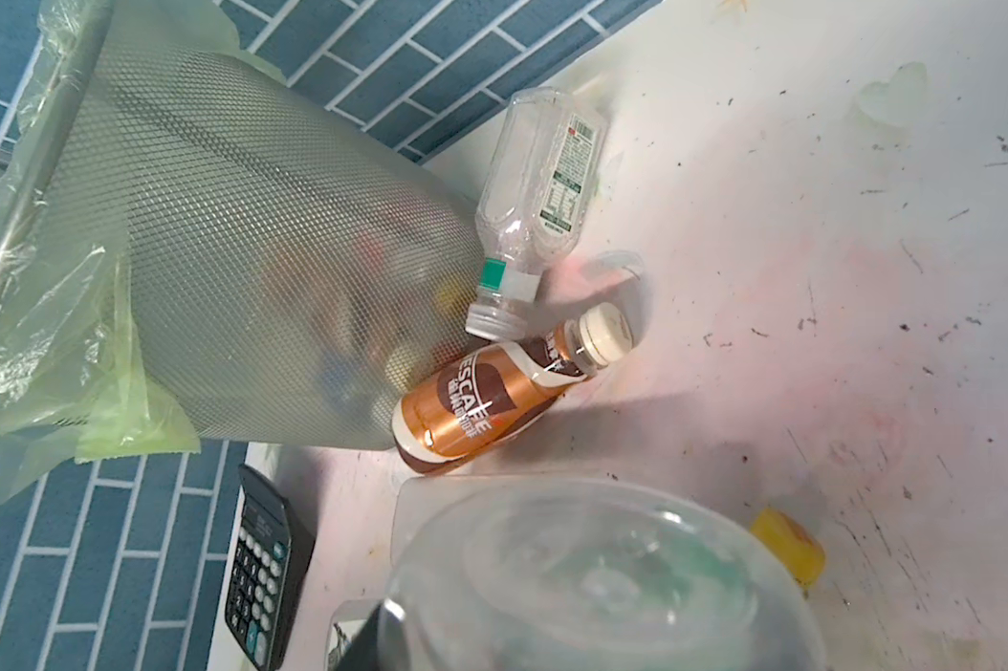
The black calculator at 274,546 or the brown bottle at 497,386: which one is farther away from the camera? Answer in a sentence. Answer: The black calculator is the farther one.
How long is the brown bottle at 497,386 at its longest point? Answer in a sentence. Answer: It comes to about 166 millimeters.
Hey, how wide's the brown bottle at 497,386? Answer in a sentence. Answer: It's about 50 millimeters across.
